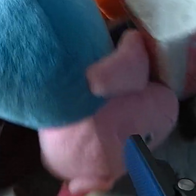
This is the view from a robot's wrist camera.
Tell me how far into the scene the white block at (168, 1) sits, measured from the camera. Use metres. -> 0.140 m
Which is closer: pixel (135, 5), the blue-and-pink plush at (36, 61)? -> the blue-and-pink plush at (36, 61)
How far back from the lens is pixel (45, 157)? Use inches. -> 6.6 in
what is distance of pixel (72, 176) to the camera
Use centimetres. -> 16.7 cm
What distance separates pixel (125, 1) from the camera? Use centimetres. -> 15.4 cm
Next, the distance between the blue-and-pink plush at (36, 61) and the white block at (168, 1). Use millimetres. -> 95 mm
